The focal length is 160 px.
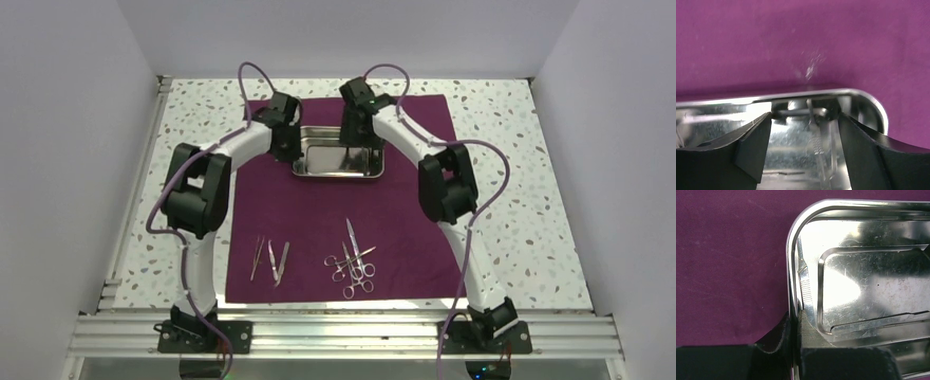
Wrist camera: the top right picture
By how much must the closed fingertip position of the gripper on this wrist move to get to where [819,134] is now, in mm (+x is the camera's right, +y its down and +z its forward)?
(15, 19, 8)

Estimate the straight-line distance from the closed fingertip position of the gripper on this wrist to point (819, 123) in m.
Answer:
0.017

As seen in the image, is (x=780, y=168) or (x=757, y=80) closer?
(x=757, y=80)

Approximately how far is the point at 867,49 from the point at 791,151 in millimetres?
124

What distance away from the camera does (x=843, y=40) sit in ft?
0.419

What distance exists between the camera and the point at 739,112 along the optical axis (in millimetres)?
153

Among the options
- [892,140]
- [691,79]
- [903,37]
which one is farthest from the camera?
[691,79]

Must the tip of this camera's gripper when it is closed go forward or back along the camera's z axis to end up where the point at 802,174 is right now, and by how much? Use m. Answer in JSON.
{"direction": "forward", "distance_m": 0.026}

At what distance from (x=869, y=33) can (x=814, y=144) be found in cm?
11.5

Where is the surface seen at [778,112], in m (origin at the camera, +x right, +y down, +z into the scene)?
(-0.027, 0.015, 0.149)

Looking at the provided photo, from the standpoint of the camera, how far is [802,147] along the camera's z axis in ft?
0.538

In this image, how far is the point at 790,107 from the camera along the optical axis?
0.146 m

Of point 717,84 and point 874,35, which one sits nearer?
point 874,35

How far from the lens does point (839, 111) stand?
0.144 meters

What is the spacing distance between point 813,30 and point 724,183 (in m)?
0.117

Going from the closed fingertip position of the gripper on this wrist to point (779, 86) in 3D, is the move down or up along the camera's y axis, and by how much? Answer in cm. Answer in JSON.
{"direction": "up", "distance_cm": 2.8}

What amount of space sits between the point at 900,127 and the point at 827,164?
8.4cm

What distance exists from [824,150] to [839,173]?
3.7 centimetres

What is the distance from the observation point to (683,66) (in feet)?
0.473

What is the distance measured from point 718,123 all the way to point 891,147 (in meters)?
0.158

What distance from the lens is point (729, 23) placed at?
128mm

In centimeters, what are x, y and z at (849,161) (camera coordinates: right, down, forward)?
(3.2, 4.7, 11.4)

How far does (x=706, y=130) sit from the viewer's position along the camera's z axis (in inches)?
6.47

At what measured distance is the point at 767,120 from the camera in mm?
133

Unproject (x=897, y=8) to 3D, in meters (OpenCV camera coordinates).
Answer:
(0.069, -0.067, 0.116)

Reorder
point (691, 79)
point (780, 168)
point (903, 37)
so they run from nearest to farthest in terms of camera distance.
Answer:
point (903, 37)
point (691, 79)
point (780, 168)

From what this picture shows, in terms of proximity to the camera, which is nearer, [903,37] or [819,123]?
[903,37]
